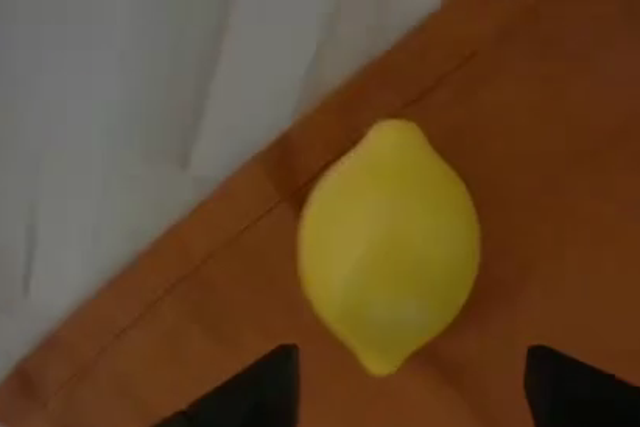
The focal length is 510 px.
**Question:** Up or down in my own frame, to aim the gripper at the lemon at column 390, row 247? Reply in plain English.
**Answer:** In gripper coordinates, the vertical direction toward the lemon at column 390, row 247 is up.

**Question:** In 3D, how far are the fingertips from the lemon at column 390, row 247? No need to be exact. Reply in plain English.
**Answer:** The distance separating the lemon at column 390, row 247 from the fingertips is 0.03 m.

